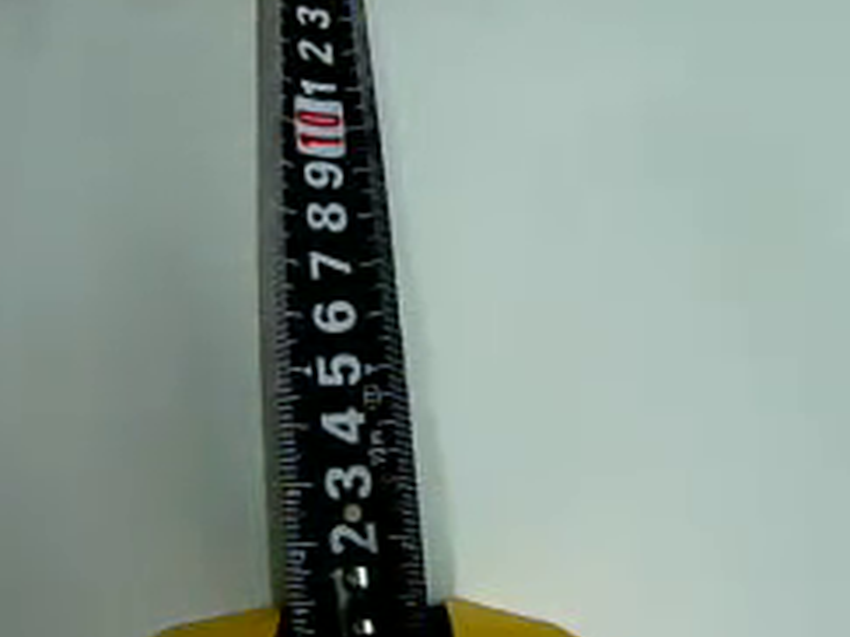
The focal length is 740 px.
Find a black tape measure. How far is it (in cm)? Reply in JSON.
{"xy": [344, 477], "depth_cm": 11.5}
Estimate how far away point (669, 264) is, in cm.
14.6
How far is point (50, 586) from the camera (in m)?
0.13
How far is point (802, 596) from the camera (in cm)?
12.0
